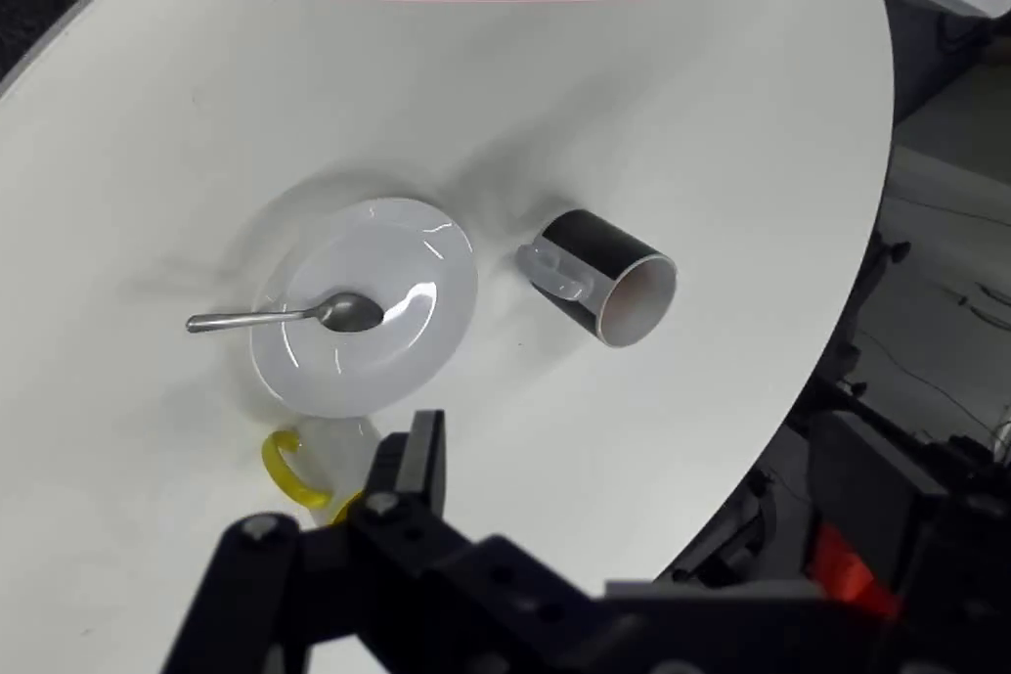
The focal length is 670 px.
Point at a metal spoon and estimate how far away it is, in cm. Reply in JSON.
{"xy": [348, 314], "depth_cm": 50.3}
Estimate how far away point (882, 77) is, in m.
0.766
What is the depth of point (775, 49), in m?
0.633
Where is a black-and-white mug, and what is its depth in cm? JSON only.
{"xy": [600, 272], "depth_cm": 53.0}
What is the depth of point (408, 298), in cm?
53.7
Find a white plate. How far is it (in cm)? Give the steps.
Location: (387, 250)
Opposite edges: (285, 404), (445, 214)
Apparent span = sqrt((445 - 285)^2 + (404 - 214)^2) = 248 px
Real span: about 18.8 cm
Depth = focal length * real span / apparent span = 670 * 18.8 / 248 = 50.8 cm
